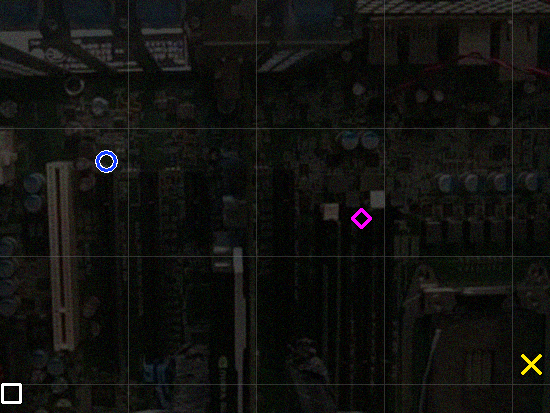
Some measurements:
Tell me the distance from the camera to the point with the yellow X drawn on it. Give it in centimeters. Approx. 31.8 centimetres
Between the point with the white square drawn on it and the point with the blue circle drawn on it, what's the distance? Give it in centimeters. Approx. 11.2 centimetres
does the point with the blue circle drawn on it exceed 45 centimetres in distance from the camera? No
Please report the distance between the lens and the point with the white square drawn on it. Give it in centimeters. Approx. 26.7 centimetres
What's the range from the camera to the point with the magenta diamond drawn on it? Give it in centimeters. Approx. 29.3 centimetres
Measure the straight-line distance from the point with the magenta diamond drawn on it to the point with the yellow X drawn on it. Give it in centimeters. Approx. 11.5 centimetres
